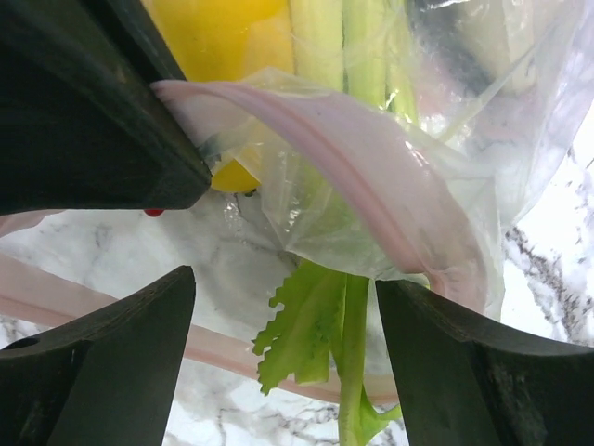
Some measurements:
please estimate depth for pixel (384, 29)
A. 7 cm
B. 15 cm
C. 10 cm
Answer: B.
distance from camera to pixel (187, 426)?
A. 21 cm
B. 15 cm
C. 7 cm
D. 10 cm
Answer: A.
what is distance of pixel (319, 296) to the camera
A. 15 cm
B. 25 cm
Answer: A.
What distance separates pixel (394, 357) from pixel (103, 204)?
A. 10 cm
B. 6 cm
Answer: A.
